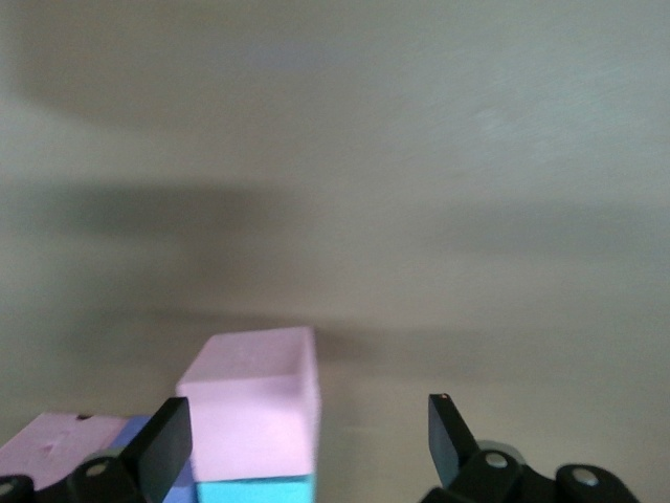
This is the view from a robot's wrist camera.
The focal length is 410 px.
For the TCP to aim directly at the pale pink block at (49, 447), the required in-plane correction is 16 cm to the left and 7 cm down.
